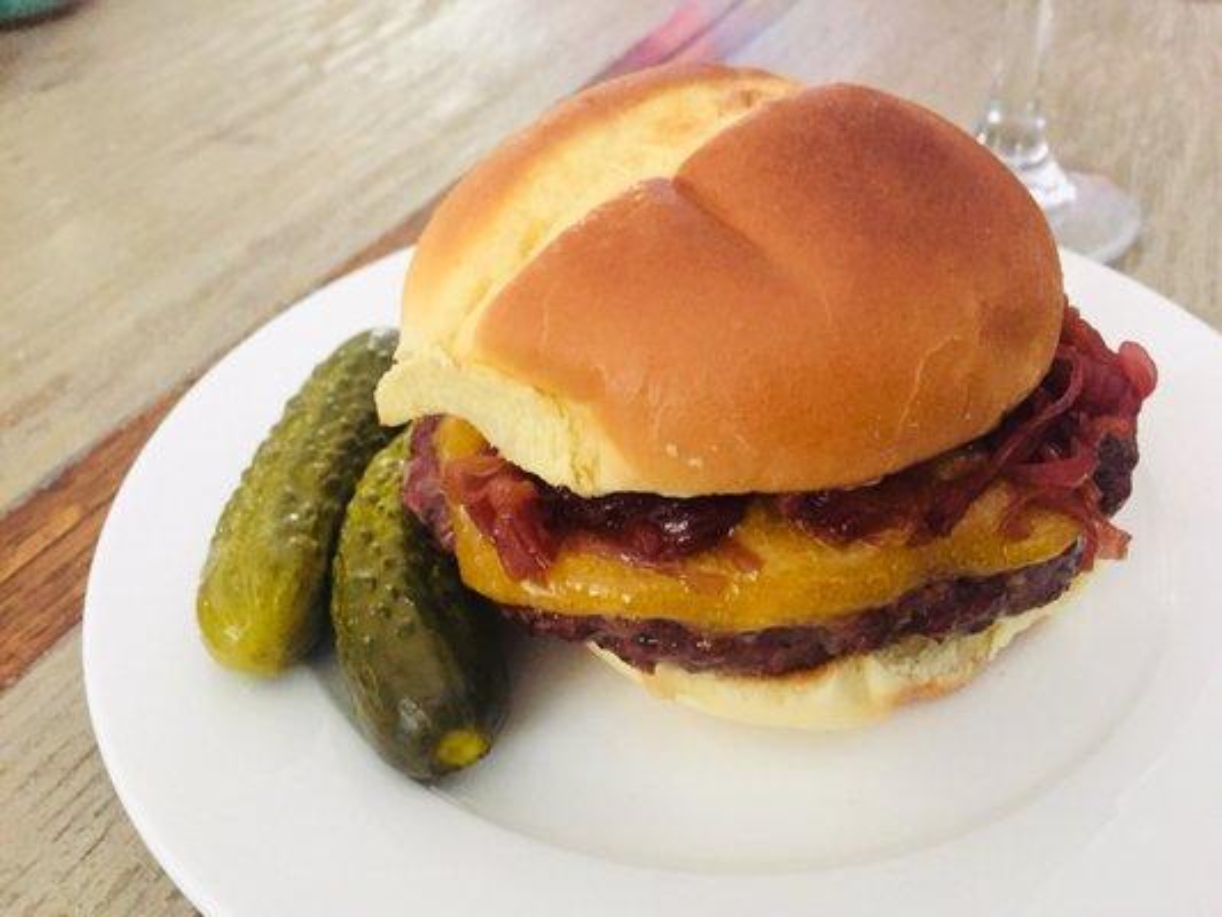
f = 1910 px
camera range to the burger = 29 cm
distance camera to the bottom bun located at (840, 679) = 32 cm
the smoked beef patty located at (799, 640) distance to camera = 31 cm
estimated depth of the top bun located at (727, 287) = 30 cm
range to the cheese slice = 30 cm
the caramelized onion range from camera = 31 cm
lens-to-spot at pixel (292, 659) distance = 32 cm
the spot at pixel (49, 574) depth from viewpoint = 37 cm
